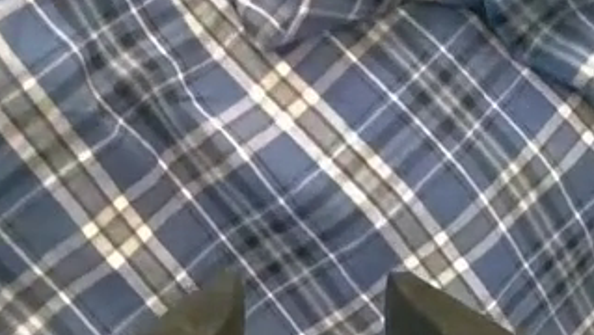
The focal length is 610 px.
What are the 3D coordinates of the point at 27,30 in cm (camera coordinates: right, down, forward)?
(-11.3, -5.7, 24.8)

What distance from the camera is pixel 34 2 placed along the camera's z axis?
251 millimetres

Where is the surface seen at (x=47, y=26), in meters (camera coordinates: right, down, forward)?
(-0.106, -0.059, 0.252)

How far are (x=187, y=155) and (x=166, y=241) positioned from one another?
0.039 m

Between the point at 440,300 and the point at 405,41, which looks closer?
the point at 440,300

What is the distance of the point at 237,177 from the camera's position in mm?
266

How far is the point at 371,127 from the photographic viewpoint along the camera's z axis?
27.5 cm

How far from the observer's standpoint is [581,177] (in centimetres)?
29.7

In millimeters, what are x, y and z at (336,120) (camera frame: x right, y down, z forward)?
(17, -21, 274)

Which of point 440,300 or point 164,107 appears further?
point 164,107

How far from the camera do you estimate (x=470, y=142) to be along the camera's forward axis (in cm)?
28.4

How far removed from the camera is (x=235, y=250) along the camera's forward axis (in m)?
0.266

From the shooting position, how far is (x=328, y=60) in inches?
11.09

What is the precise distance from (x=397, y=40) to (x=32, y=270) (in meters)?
0.195

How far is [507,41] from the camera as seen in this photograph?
0.303m

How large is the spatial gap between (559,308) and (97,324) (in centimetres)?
22.7

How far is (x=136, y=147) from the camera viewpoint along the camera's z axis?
0.262m

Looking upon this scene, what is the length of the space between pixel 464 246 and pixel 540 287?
0.054 meters

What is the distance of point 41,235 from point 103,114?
58 millimetres

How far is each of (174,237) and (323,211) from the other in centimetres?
6.7

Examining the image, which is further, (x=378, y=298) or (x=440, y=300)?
(x=378, y=298)
